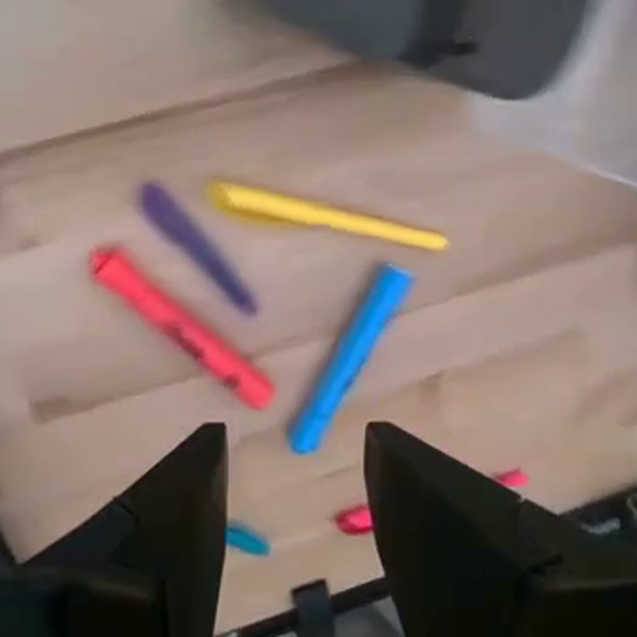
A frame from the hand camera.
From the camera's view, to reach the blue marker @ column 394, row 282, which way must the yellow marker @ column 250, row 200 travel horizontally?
right
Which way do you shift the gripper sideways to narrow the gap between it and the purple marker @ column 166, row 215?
left
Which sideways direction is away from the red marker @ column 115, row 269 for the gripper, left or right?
right
